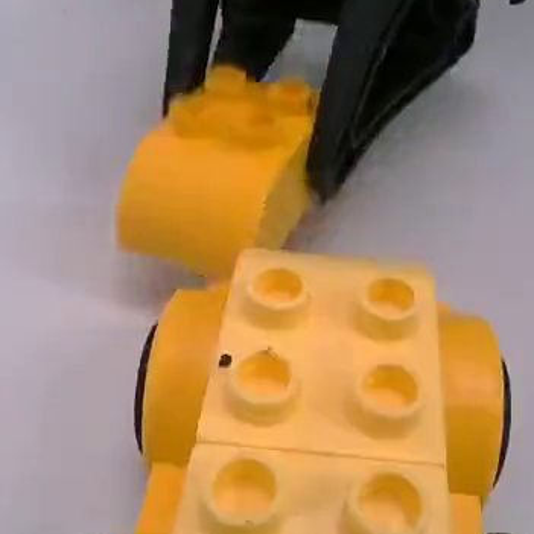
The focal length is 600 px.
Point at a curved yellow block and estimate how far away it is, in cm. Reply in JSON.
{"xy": [213, 181], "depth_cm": 11.9}
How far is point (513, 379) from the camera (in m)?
0.133
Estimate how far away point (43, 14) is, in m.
0.221
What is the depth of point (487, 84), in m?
0.213
